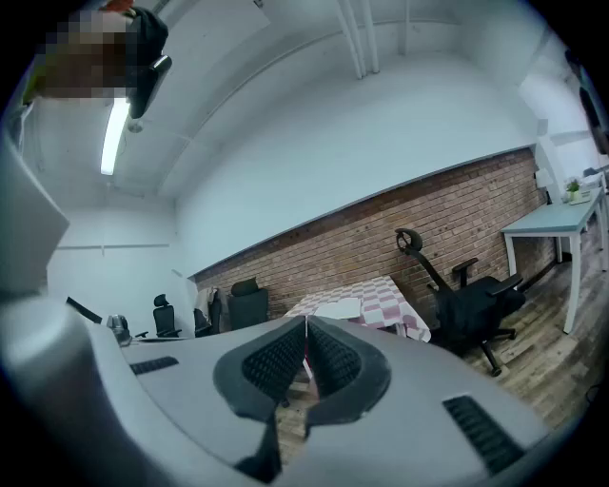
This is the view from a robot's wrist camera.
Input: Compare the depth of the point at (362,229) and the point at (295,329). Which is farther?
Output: the point at (362,229)
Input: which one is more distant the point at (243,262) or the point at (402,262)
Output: the point at (243,262)
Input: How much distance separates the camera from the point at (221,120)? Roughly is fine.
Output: about 1.4 metres
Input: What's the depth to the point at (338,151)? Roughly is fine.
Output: about 1.2 metres
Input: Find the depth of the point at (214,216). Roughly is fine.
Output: about 1.8 metres
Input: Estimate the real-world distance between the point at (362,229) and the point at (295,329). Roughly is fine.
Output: about 1.2 metres
